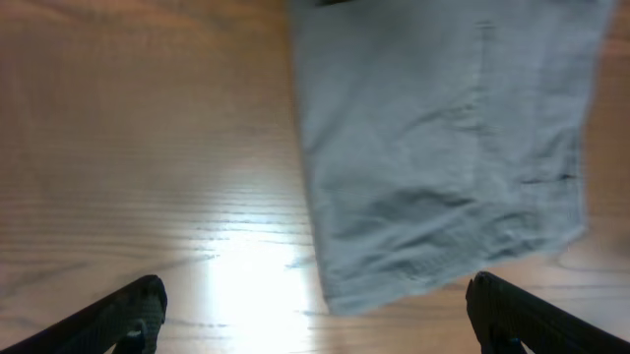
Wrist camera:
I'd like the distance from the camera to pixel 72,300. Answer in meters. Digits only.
0.261

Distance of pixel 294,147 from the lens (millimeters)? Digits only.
265

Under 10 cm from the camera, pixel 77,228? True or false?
False.

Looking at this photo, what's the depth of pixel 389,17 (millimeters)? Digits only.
252

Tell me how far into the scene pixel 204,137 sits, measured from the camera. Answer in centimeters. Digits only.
25.0

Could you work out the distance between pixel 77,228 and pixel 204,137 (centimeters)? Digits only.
12.3

